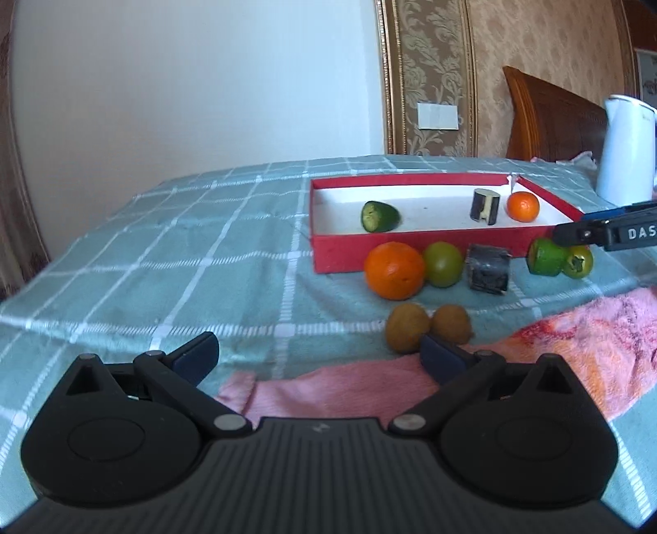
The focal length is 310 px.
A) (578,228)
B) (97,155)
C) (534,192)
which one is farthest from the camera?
(97,155)

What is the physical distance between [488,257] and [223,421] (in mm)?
201

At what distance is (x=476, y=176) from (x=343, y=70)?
0.664 meters

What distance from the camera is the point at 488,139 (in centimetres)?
104.8

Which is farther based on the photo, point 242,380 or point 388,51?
point 388,51

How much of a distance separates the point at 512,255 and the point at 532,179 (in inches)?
15.87

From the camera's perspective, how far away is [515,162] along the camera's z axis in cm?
66.1

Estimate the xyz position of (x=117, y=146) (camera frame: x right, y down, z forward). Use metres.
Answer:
(-0.615, -0.342, 0.733)

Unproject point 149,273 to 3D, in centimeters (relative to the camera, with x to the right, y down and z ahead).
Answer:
(-17.1, 1.4, 27.2)

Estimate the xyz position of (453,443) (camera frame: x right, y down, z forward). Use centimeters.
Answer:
(2.7, 3.7, 5.0)

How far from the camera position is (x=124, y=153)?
0.749m

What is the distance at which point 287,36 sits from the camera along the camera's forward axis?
2.424 feet

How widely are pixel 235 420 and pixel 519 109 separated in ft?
4.469

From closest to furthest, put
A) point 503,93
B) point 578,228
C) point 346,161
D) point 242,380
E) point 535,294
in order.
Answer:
point 242,380
point 578,228
point 535,294
point 346,161
point 503,93

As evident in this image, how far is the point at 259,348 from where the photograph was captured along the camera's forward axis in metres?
0.177

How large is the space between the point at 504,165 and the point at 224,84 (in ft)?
2.592

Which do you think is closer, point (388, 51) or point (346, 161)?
point (346, 161)

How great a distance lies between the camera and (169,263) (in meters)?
0.289

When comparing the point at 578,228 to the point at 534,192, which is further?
the point at 534,192

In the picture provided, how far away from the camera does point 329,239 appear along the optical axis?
0.759ft

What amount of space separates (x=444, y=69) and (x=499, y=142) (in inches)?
17.37

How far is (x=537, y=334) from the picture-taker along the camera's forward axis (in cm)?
14.1

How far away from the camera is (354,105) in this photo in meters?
0.893
